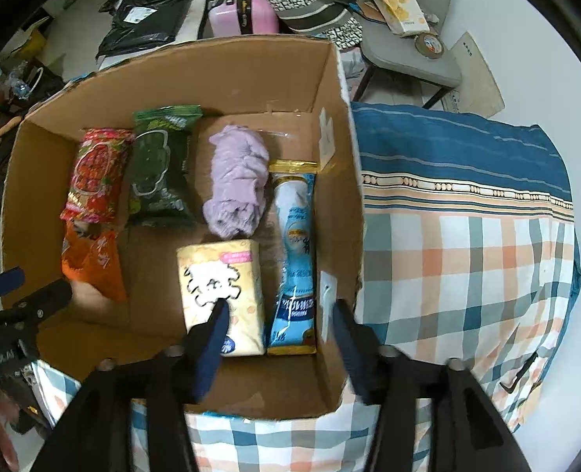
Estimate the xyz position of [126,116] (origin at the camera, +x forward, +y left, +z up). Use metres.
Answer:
(0.189, 0.171, 0.128)

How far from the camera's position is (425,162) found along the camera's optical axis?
0.231m

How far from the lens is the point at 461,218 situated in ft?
0.749

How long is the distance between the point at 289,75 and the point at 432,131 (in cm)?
18.4

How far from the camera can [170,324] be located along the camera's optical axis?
0.211m

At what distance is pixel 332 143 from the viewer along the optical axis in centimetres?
15.6

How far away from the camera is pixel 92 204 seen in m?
0.183

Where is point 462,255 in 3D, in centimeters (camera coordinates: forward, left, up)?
(22.7, -20.0, -2.1)

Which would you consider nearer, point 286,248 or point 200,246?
point 200,246

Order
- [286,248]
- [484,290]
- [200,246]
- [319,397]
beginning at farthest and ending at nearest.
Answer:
[484,290], [286,248], [200,246], [319,397]

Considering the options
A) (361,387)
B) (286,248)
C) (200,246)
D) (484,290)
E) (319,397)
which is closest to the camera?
(361,387)

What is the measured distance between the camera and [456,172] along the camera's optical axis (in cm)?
23.0

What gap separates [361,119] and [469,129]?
0.550ft

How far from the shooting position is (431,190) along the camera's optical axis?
0.753 feet

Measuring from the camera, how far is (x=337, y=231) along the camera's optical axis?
0.153 meters

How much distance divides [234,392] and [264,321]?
0.238ft

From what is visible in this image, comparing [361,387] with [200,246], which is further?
[200,246]

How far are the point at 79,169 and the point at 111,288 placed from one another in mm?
133

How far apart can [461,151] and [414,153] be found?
0.258 feet

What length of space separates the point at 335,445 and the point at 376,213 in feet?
0.927

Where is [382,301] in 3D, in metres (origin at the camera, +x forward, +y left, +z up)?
(0.222, -0.092, -0.065)

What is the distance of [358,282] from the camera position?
0.390ft

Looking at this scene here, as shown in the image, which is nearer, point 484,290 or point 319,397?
point 319,397
